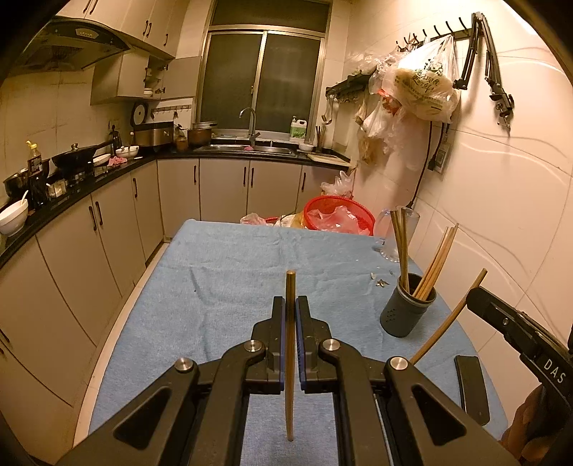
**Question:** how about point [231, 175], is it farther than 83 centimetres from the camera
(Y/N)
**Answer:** Y

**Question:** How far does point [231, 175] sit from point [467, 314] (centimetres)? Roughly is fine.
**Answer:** roughly 153 centimetres

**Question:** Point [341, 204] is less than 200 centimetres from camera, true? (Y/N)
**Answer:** Y

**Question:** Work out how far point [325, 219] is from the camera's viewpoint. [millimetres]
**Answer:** Maybe 827 millimetres.

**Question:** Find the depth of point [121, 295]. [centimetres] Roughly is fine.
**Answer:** That's 104 centimetres.

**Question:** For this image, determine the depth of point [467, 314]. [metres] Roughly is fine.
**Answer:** That's 0.44 metres.

